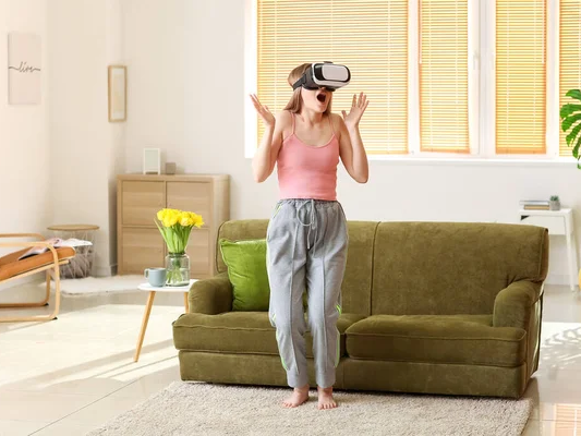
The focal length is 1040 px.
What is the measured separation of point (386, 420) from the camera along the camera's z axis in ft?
14.3

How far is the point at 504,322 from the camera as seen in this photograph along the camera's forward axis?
4697 millimetres

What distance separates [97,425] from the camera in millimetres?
4394

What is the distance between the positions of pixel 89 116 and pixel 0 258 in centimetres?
212

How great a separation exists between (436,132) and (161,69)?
2444mm

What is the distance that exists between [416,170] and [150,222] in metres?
2.27

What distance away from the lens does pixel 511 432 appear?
4177 mm

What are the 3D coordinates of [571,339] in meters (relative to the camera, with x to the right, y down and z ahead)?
(1.68, 0.73, 6.22)

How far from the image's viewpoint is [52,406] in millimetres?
4736

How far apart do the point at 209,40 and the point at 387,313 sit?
14.4 ft

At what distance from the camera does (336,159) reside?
15.1ft

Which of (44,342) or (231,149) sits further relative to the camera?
(231,149)

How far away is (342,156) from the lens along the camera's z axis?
15.2 ft

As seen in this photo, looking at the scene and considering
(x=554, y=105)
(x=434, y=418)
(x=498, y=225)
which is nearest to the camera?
(x=434, y=418)

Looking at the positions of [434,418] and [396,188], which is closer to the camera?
[434,418]

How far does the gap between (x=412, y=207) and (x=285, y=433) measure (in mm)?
4722

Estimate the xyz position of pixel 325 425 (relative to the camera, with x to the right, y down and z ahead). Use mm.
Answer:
(144, 855, 4286)

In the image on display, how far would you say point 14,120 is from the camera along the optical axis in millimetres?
8355

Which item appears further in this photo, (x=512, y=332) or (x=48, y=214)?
(x=48, y=214)

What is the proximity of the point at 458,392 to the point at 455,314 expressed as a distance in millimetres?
589

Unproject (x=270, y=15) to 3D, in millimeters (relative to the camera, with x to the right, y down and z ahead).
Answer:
(-170, -1751, 9015)

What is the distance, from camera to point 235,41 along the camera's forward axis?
893cm

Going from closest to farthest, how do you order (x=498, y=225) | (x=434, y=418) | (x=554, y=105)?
(x=434, y=418)
(x=498, y=225)
(x=554, y=105)
